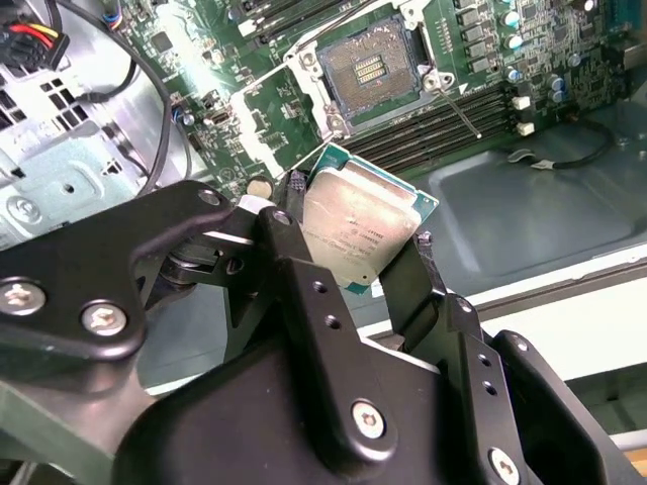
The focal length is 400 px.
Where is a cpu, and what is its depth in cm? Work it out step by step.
Location: (359, 217)
Edges: (306, 193), (399, 249)
Span in the image = √((399 − 306)² + (249 − 193)²) = 109 px
Real span ≈ 4.2 cm
Depth = focal length × real span / span in the image = 400 × 4.2 / 109 = 15.4 cm
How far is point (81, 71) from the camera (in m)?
0.29
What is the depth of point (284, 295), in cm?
8.7
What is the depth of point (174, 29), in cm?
26.1
